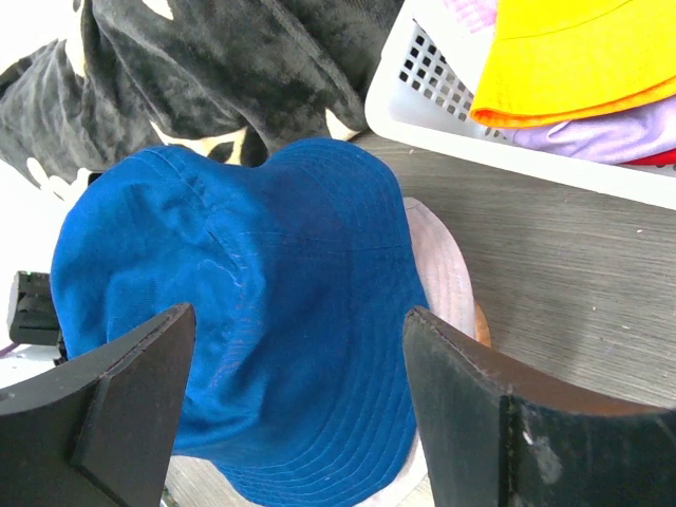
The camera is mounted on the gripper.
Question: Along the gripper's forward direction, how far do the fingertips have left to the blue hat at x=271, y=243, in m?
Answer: 0.052 m

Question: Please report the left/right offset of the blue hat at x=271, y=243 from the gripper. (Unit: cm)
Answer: Left 1.1 cm

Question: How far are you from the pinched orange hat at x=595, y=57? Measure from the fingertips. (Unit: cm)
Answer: 25.2 cm

